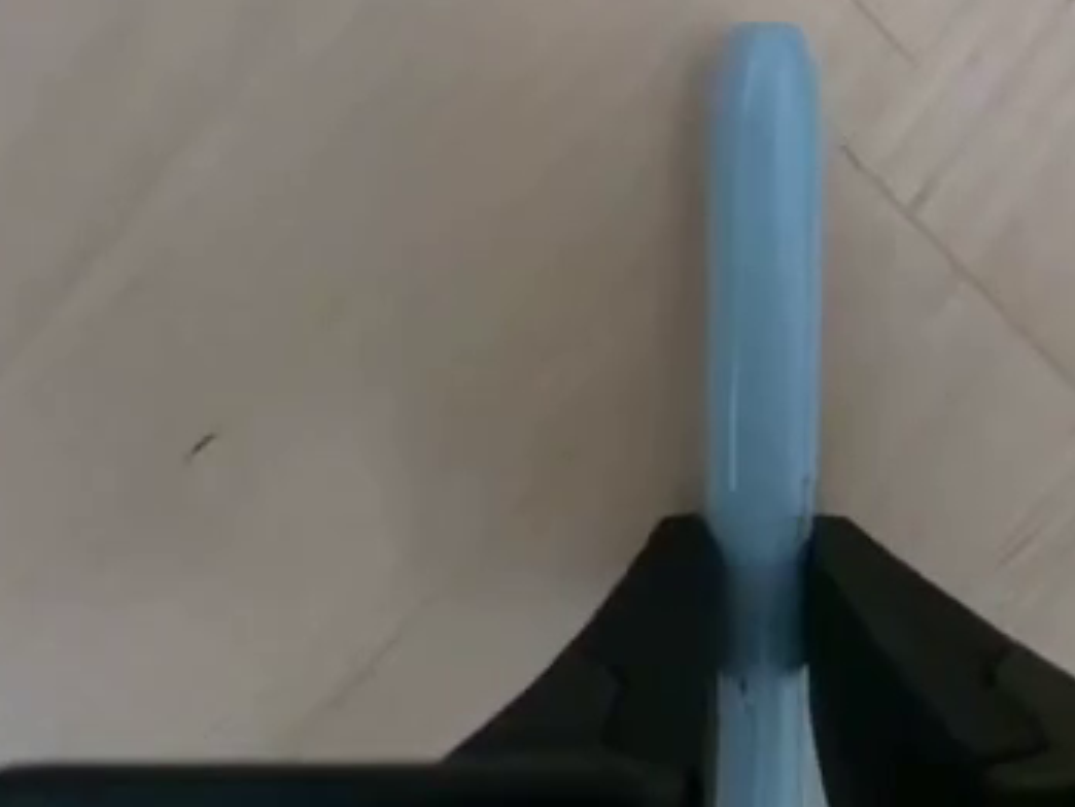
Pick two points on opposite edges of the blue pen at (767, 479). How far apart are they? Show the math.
Actual size ~ 1.1 cm
Opposite edges: (705, 479), (817, 479)
Size in pixels = 817 - 705 = 112 px
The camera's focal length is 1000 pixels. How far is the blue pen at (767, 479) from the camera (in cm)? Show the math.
Distance from the camera = focal length * actual size / size in pixels = 1000 * 1.1 / 112 = 9.8 cm
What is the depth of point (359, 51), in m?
0.091
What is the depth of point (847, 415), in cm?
10.7
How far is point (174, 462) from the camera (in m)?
0.099
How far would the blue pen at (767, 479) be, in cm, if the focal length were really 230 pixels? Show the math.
Distance from the camera = focal length * actual size / size in pixels = 230 * 1.1 / 112 = 2.3 cm
